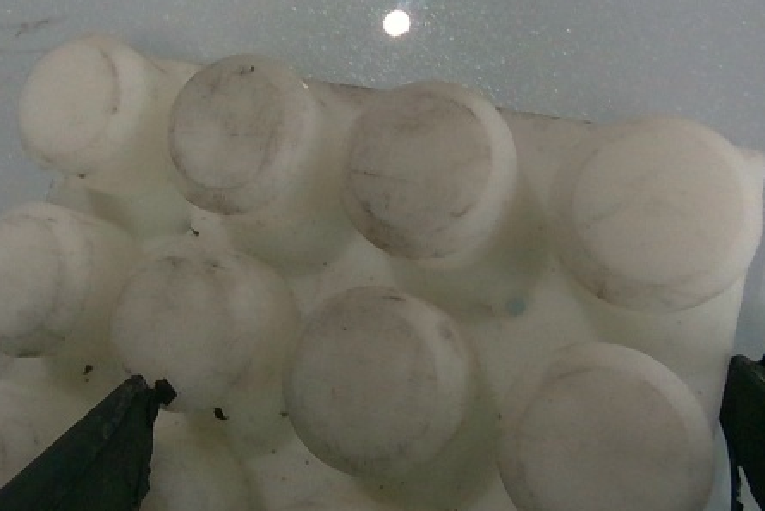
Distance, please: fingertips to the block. 13 millimeters
